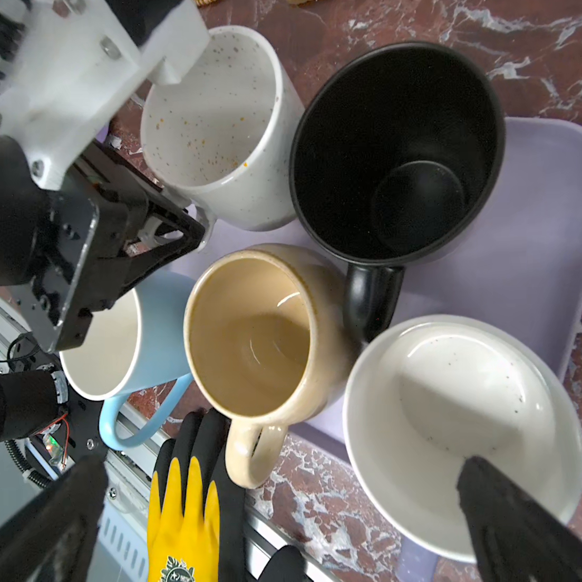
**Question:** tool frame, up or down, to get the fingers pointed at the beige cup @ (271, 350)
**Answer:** It's down.

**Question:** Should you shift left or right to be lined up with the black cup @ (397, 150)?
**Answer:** Right, as far as I can tell.

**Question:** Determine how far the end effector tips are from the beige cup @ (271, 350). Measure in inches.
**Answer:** Distance is 6.2 in.

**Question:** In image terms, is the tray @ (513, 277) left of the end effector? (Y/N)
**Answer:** N

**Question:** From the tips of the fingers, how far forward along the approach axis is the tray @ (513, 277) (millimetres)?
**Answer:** 121 mm in the pointing direction.

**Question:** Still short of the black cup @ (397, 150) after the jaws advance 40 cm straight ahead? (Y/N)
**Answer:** N

